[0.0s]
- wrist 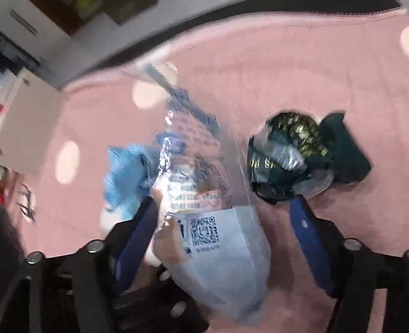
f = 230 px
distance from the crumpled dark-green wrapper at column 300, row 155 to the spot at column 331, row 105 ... 8 centimetres
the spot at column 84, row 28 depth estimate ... 196 centimetres
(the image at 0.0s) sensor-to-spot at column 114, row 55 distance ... 36 centimetres
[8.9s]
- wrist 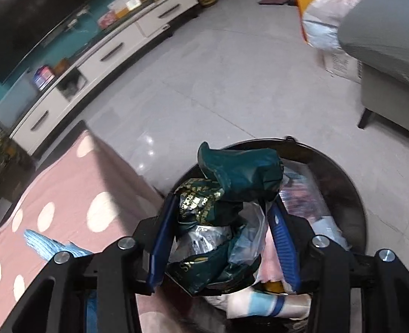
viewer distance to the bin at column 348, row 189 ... 19 centimetres
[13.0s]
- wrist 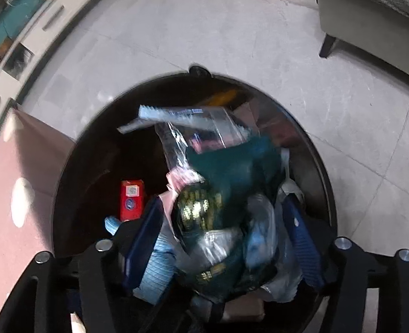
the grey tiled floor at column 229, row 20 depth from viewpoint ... 74 centimetres
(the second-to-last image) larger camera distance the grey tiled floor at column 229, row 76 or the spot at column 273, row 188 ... The grey tiled floor at column 229, row 76
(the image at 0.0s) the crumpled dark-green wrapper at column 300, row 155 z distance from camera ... 13 centimetres
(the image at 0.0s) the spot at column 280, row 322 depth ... 14 centimetres
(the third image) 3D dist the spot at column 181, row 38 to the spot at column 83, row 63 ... 67 centimetres
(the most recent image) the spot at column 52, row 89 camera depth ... 119 centimetres
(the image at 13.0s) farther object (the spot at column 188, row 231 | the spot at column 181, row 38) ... The spot at column 181, row 38
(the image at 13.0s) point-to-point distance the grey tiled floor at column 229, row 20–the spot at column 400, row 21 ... 63 centimetres
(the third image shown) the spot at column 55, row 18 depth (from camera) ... 120 centimetres
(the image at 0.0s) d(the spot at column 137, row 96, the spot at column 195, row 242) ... 23 centimetres
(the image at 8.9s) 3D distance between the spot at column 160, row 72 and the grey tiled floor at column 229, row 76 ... 59 centimetres
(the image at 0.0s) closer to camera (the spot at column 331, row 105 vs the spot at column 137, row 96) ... The spot at column 331, row 105
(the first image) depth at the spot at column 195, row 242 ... 11 centimetres
